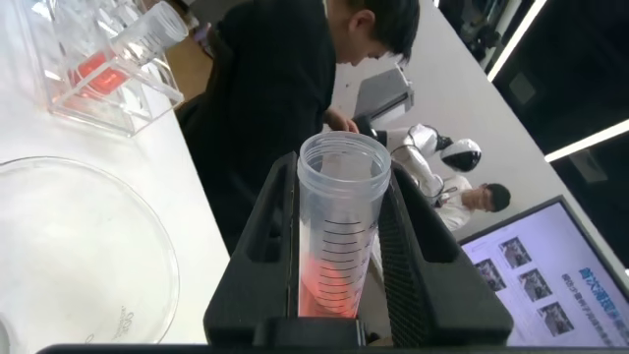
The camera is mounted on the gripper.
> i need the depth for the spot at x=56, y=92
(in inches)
10.6 inches, roughly.
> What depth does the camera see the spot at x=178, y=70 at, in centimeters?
230.4 centimeters.
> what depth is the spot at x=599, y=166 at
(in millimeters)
Approximately 3399 millimeters.
